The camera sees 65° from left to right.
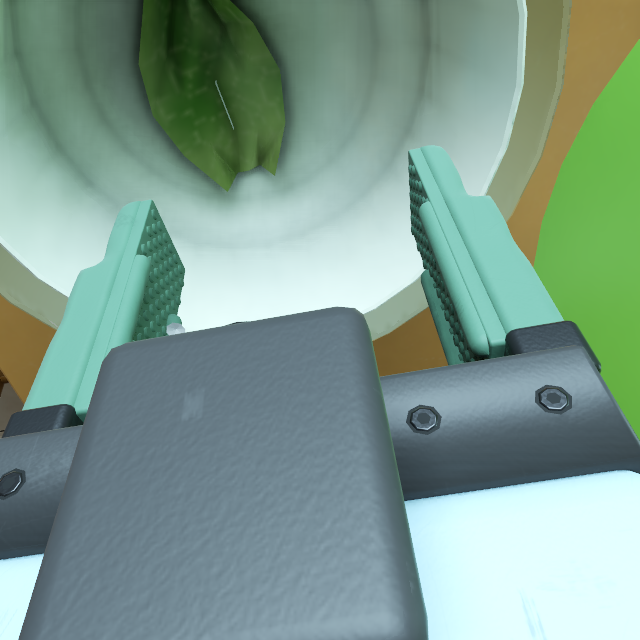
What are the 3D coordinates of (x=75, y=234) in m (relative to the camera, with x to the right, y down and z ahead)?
(-0.119, -0.042, 0.244)

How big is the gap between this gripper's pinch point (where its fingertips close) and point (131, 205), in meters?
0.05

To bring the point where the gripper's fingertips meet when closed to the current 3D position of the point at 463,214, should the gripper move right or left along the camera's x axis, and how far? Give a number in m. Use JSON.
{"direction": "right", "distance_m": 0.043}

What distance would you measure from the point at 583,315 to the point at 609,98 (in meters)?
0.08

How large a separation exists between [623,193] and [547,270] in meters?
0.04

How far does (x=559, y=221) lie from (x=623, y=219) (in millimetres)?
29

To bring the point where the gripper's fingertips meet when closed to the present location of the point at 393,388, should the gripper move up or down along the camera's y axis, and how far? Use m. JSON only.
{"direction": "down", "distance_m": 0.043}

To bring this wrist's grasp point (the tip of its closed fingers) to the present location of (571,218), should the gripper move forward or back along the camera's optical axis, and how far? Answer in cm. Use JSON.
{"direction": "forward", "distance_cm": 4.6}

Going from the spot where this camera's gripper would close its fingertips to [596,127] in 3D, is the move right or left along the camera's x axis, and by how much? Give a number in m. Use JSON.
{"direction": "right", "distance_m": 0.112}

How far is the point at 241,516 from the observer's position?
0.136ft

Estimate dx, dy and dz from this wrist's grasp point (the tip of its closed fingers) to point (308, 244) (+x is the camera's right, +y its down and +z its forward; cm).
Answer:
(0.3, -1.4, 15.5)

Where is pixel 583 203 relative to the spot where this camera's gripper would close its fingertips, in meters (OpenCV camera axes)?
(0.112, -0.013, 0.040)

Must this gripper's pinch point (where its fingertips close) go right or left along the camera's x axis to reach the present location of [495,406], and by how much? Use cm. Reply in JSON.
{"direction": "right", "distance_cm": 3.4}

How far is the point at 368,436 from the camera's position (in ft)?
0.15

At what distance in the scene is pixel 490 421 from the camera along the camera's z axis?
0.07 meters

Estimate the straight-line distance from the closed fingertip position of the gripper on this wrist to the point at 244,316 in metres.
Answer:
0.12

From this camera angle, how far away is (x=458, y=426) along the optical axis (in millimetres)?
68

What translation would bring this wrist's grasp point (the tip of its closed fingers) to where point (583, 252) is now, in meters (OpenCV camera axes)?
(0.114, 0.006, 0.042)

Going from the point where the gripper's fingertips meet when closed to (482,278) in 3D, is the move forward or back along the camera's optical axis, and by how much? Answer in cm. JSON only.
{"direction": "back", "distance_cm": 5.4}

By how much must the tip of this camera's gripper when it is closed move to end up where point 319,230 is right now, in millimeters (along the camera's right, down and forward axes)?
(10, -23, 160)
